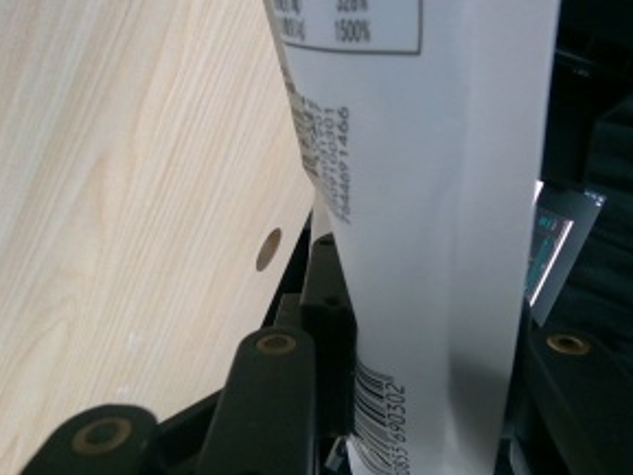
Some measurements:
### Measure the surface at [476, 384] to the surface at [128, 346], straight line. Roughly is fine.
From the surface at [476, 384] to the surface at [128, 346] it is 296mm.

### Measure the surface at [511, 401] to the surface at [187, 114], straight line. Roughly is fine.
From the surface at [511, 401] to the surface at [187, 114] it is 245mm.

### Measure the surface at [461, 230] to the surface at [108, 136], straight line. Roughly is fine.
From the surface at [461, 230] to the surface at [108, 136] it is 207mm.

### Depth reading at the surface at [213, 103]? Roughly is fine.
The depth of the surface at [213, 103] is 295mm.

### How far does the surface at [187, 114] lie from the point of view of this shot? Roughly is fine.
The z-distance from the camera to the surface at [187, 114] is 276mm.

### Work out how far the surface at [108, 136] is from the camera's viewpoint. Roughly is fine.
Along the camera's viewing axis, the surface at [108, 136] is 229mm out.

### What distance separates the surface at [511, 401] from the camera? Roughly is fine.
The surface at [511, 401] has a depth from the camera of 75mm.

